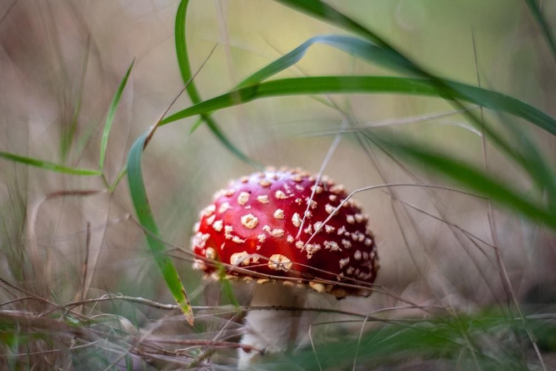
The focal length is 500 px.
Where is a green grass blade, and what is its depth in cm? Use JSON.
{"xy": [154, 227], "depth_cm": 18.9}
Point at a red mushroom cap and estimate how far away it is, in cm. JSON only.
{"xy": [285, 235], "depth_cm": 22.9}
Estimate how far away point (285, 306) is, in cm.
26.8
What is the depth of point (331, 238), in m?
0.233
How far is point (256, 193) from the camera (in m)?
0.243
